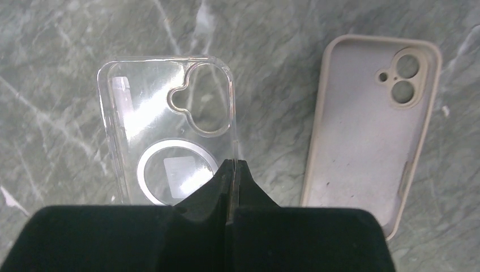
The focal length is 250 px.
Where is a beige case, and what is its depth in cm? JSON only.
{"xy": [375, 99], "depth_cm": 17.6}
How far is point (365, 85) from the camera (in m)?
0.17
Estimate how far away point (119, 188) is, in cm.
20.8
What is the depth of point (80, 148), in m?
0.20
